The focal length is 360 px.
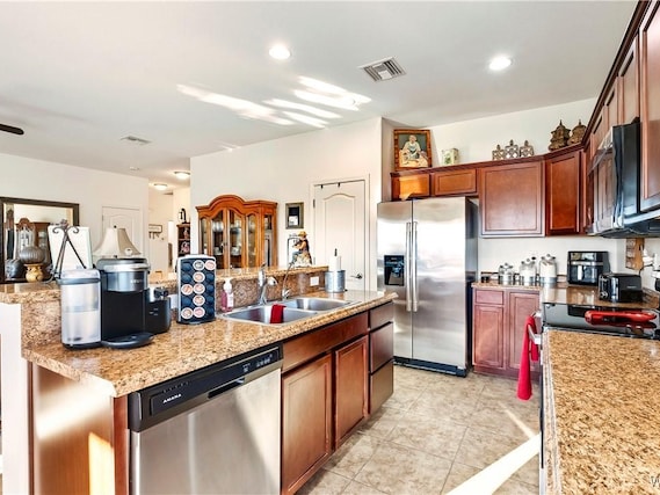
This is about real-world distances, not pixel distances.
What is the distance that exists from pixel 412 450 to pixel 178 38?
10.5ft

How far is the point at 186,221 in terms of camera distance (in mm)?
8020

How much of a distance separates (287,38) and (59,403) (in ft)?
7.96

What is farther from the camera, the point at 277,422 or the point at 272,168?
the point at 272,168

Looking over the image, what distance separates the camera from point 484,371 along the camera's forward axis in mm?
3547

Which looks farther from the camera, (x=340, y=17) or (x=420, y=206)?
(x=420, y=206)

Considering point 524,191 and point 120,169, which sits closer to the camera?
point 524,191

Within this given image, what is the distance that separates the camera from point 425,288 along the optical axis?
3650mm

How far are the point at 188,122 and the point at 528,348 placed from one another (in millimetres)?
4113

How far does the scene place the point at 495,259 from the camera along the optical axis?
13.2 feet

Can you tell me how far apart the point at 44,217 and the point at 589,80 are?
297 inches

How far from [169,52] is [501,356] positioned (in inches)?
153

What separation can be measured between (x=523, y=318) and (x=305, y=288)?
2107 millimetres

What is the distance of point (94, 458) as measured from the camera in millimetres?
1203

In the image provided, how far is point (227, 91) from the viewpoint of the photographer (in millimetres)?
3369

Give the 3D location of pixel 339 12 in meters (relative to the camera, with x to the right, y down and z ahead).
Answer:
(0.06, -1.45, 2.20)

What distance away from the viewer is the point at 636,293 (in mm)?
2451

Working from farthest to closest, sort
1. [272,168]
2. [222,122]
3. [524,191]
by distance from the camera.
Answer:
[272,168]
[222,122]
[524,191]

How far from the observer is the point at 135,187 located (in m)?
7.20

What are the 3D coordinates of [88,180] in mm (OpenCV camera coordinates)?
(-4296, -1202, 6523)

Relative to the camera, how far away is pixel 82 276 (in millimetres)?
1397

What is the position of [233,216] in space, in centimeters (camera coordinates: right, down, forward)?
(-136, -44, 510)

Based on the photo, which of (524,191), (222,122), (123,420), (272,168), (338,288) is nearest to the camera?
(123,420)
